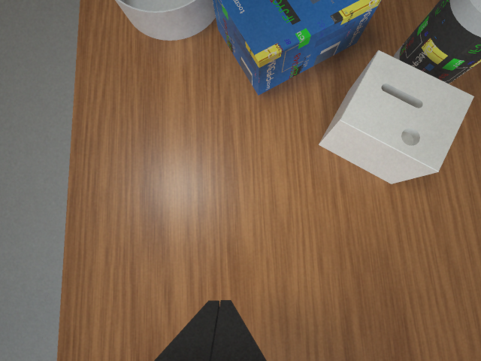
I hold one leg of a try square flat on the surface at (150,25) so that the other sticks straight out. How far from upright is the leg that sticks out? 87 deg.
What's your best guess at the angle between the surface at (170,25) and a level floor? 87 deg.
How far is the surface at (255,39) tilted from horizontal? 0 deg.
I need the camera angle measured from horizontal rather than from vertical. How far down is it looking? 80 deg.
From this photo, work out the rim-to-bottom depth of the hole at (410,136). 0.3 in.
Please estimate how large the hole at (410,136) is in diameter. 0.6 in.
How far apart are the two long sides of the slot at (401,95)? 0.3 in.
